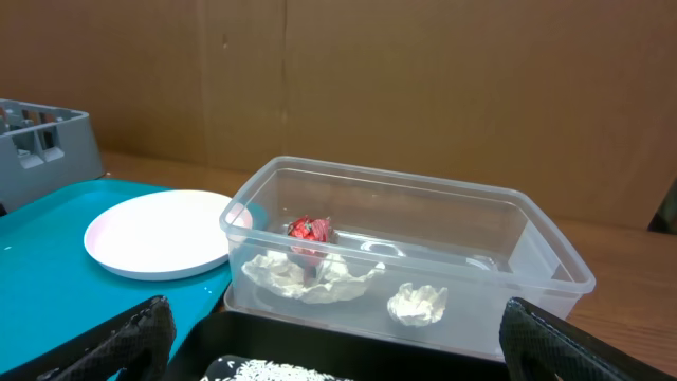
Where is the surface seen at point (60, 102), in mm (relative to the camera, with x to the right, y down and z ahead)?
(-530, -168, 655)

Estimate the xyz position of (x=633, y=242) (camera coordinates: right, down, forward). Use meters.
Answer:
(0.482, 0.087, 0.550)

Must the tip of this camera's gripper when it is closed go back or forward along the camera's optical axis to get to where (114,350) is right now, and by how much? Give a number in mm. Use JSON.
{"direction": "back", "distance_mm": 23}

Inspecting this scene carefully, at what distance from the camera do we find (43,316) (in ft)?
1.000

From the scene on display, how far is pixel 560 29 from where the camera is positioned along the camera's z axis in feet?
1.604

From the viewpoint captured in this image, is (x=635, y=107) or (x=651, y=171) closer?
(x=635, y=107)

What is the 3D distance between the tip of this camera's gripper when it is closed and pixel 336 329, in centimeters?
24.3

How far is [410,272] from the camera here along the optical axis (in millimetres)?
280

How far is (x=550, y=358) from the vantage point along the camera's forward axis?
7.4 cm

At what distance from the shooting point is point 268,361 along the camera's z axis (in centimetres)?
28.8

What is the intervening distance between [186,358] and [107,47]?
584mm

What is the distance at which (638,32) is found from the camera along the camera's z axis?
0.478 m

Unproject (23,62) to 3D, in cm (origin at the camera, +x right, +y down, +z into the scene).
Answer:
(-57.9, -23.4, 63.2)

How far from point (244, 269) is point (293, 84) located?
0.362m

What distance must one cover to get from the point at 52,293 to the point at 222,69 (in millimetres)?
405

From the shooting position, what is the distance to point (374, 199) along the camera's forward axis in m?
0.448

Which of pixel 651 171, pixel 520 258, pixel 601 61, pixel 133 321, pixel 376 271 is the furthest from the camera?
pixel 651 171

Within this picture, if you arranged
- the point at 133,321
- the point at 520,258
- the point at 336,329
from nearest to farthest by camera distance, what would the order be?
the point at 133,321
the point at 336,329
the point at 520,258

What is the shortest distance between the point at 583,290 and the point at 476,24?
0.401m

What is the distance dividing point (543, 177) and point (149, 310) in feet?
2.106

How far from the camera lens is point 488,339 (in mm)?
299

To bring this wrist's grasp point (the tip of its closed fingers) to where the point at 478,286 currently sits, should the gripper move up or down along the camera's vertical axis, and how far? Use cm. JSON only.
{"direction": "down", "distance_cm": 4.3}

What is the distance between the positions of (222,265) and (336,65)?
13.96 inches

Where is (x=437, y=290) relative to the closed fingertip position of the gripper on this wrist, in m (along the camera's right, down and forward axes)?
(0.085, 0.050, 0.190)

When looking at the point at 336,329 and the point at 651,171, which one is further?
the point at 651,171

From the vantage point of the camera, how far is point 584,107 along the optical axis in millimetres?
527

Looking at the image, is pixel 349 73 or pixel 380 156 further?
pixel 380 156
